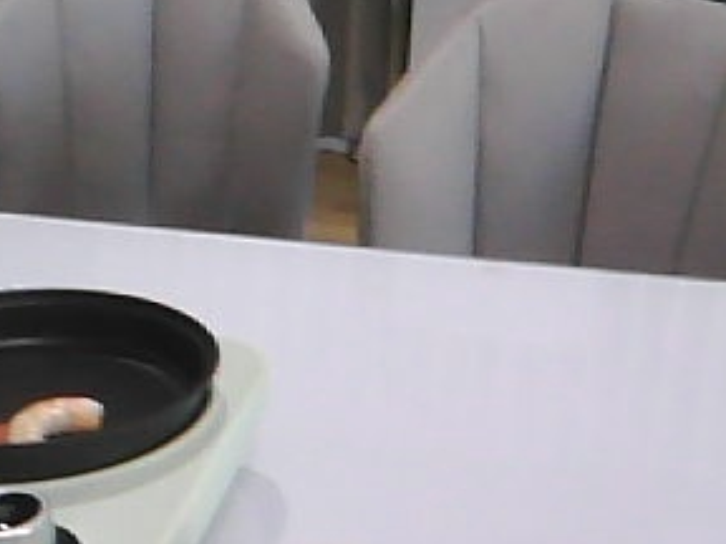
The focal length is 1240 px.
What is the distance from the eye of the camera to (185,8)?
1.834 m

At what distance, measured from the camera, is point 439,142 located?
134.4 cm

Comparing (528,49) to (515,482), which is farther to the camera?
(528,49)

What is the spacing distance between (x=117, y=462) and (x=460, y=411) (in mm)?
252

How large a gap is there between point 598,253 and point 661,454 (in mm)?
743

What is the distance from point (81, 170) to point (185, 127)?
162 mm

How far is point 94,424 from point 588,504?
9.41 inches

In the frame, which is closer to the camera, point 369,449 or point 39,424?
point 39,424

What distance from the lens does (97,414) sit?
518mm

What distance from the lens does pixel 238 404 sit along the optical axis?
1.790 ft

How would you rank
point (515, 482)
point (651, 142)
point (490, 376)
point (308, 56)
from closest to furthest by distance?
1. point (515, 482)
2. point (490, 376)
3. point (651, 142)
4. point (308, 56)

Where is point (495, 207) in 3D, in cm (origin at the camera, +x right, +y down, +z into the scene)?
(14.8, -7.2, 138.0)

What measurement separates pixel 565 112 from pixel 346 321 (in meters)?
0.648

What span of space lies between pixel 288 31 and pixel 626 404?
3.800ft

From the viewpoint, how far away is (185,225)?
189.5cm

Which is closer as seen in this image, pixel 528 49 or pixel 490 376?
pixel 490 376

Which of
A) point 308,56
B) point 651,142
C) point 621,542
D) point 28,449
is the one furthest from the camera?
point 308,56

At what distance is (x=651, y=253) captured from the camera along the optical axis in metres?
1.341

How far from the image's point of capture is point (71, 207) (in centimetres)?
184.9

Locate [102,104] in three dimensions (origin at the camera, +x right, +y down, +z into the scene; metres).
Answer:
(-0.378, -0.243, 1.837)

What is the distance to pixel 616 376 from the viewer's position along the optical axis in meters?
0.741

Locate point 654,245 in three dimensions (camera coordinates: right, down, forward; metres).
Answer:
(0.317, -0.029, 1.339)

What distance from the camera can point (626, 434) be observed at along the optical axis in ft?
2.191
